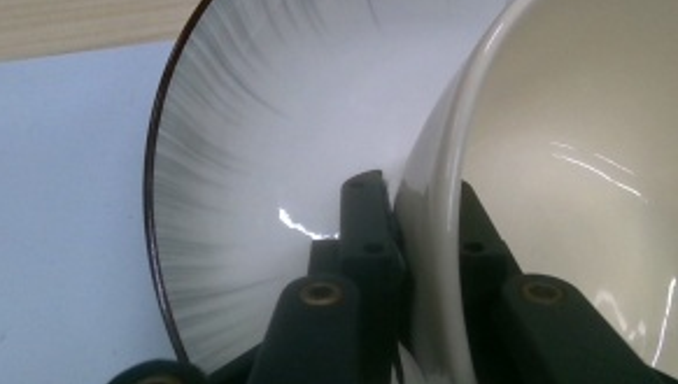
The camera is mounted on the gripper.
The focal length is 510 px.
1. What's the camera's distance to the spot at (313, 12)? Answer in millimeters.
141
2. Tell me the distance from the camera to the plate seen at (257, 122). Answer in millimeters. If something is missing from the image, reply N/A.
132
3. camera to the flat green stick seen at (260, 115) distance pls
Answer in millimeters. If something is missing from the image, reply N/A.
N/A
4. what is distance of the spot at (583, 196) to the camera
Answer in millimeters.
133
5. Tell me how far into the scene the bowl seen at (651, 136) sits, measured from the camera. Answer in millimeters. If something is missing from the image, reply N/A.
124
